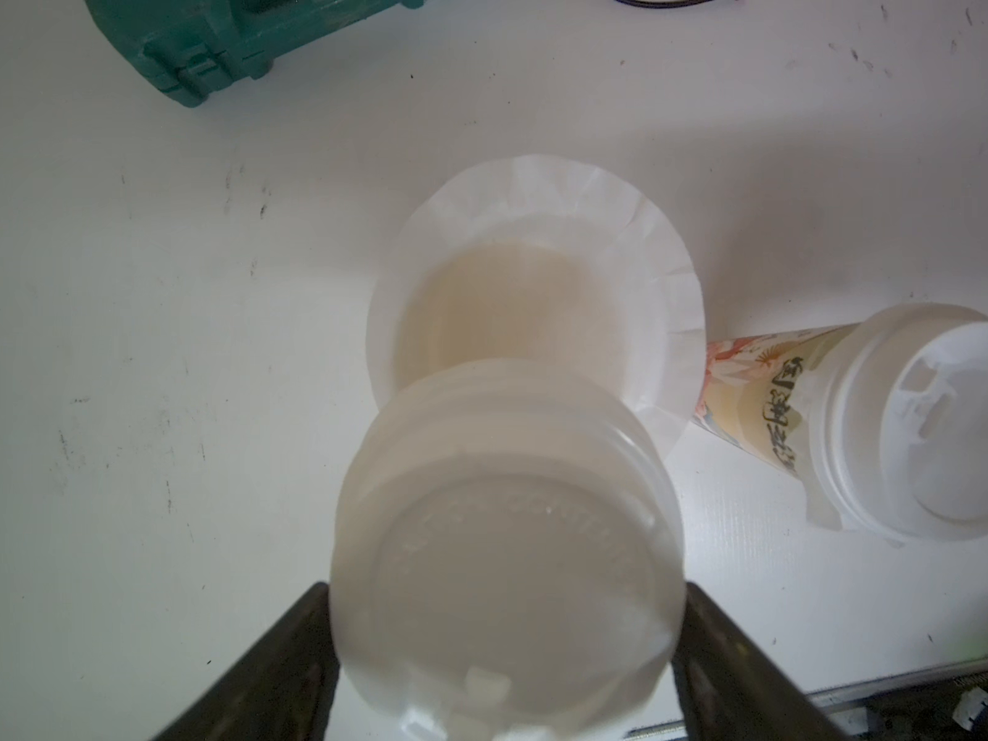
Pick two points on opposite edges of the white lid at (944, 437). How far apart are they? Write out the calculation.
Real span ≈ 8.3 cm
Opposite edges: (943, 307), (945, 539)
Span in the image = √((945 - 943)² + (539 - 307)²) = 232 px
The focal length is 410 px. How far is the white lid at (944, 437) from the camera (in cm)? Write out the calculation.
Distance = focal length · real span / span in the image = 410 · 8.3 / 232 = 14.7 cm
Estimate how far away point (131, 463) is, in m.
0.305
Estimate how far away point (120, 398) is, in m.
0.302
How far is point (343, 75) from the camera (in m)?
0.297
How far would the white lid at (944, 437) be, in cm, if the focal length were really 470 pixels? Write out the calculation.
Distance = focal length · real span / span in the image = 470 · 8.3 / 232 = 16.8 cm
